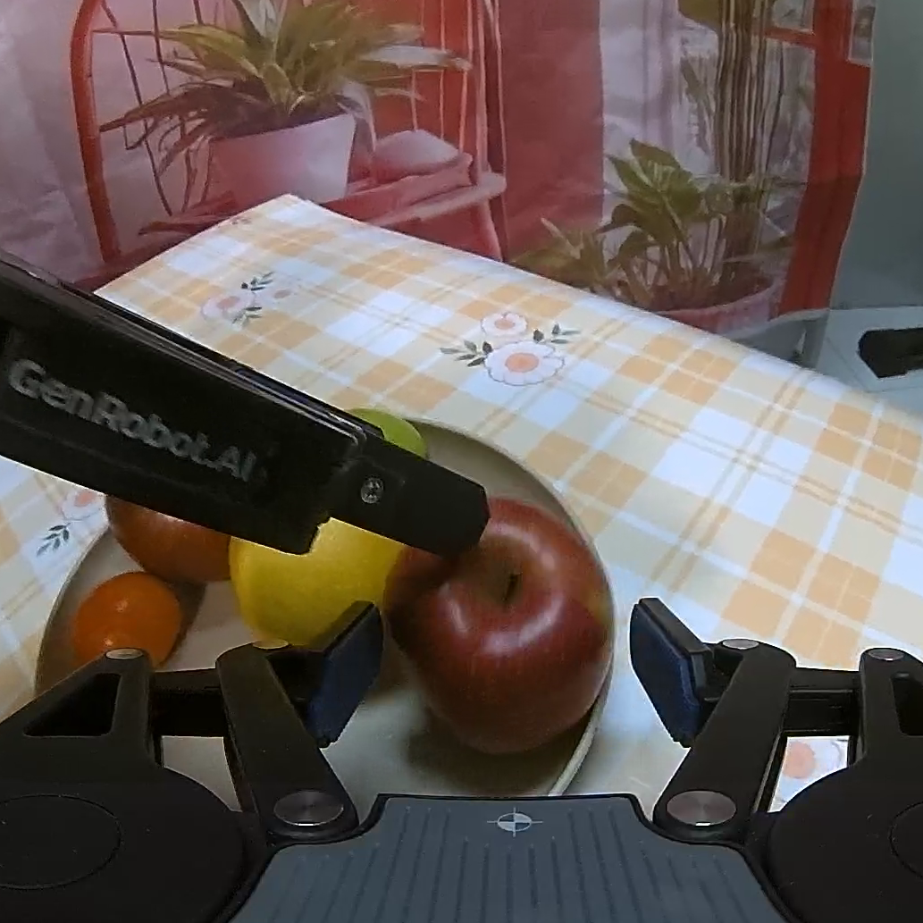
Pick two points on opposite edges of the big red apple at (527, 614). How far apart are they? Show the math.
Real span ≈ 5.5 cm
Opposite edges: (419, 684), (601, 568)
Apparent span = √((601 - 419)² + (684 - 568)²) = 216 px
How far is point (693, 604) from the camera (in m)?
0.22
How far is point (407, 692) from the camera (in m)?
0.20
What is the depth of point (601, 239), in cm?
73.2
